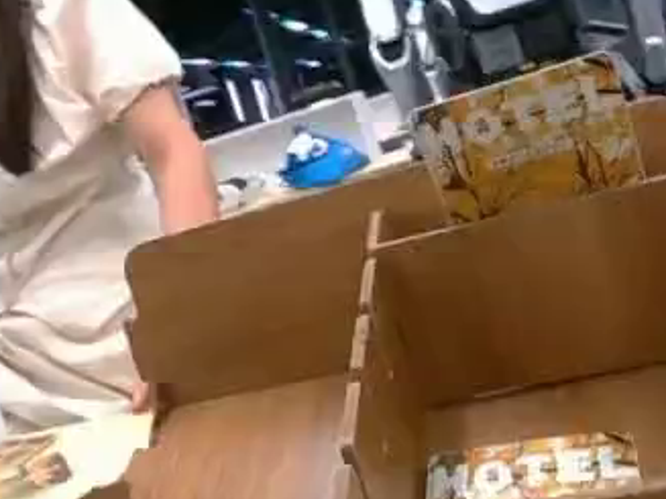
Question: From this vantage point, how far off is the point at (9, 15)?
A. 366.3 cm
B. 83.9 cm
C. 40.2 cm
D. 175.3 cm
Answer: B.

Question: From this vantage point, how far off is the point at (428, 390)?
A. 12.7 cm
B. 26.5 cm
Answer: B.

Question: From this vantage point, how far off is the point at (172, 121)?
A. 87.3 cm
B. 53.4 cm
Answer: A.

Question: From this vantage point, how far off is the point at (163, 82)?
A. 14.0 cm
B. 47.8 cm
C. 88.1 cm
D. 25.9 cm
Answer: C.

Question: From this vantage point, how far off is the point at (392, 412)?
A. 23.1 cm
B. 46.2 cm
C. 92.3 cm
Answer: A.

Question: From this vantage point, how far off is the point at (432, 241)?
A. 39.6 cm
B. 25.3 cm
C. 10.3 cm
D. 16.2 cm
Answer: B.

